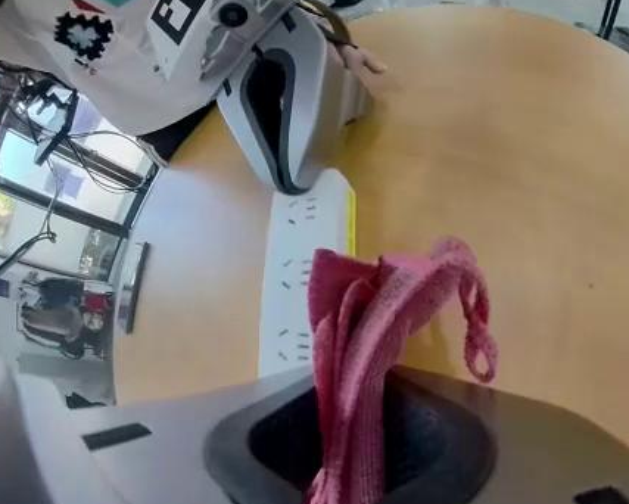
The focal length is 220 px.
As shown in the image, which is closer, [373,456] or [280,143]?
[373,456]

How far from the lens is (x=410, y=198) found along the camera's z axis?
0.147 metres

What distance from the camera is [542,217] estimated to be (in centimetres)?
9.7

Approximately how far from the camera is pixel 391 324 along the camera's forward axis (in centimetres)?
8.1

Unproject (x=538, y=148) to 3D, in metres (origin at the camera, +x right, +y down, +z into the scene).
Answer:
(0.164, -0.080, 0.107)

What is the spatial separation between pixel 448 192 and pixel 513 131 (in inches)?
3.23

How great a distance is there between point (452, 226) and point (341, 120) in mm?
97

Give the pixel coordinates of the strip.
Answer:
(295, 292)

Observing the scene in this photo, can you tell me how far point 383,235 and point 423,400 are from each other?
108 mm

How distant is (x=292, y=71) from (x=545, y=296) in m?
0.194

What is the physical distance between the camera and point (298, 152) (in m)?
0.115

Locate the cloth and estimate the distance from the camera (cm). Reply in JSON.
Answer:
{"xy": [367, 338], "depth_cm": 8.3}

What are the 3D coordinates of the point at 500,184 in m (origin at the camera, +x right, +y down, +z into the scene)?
(0.126, -0.047, 0.117)

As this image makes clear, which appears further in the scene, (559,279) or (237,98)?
(237,98)

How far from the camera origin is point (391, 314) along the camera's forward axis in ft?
0.268

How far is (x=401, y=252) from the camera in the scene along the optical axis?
5.44 inches

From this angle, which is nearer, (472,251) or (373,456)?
(373,456)

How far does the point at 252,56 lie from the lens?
117mm

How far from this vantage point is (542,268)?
3.56 inches
